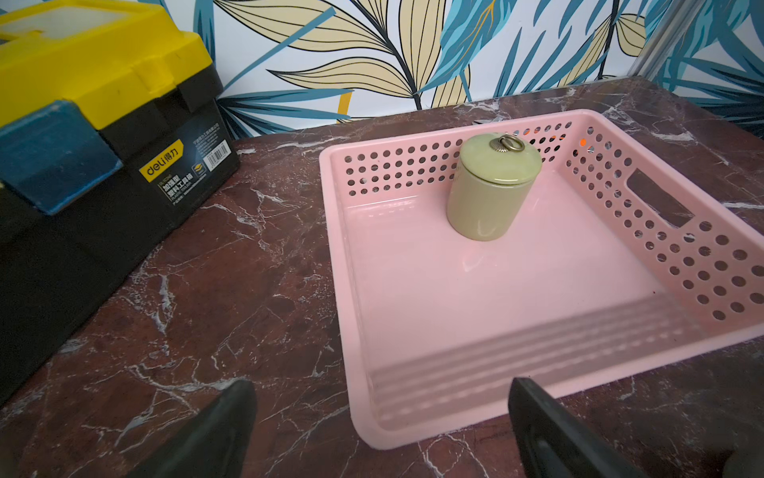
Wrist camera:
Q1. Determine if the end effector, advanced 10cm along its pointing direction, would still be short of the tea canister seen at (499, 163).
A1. Yes.

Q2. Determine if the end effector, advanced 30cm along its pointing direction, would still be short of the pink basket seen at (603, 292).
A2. No.

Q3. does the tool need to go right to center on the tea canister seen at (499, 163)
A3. Yes.

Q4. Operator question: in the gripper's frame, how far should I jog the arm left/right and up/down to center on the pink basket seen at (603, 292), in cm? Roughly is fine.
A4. right 23, down 8

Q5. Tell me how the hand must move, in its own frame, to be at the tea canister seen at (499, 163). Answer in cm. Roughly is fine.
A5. right 11, up 3, forward 19

